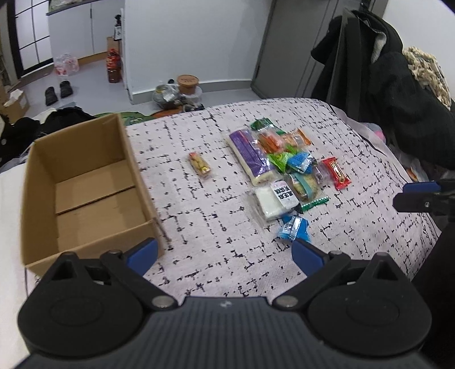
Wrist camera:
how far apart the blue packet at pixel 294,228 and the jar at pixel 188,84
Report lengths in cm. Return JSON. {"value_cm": 117.1}
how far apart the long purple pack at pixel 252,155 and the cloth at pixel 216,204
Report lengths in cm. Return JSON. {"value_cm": 10.6}
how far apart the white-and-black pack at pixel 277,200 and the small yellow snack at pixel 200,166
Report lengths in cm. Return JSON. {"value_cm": 13.5}
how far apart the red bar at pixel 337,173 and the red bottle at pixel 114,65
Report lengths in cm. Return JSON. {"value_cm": 165.1}
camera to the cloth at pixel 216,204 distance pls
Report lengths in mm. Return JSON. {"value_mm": 324}
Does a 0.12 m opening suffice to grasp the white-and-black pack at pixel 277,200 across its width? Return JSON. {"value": true}
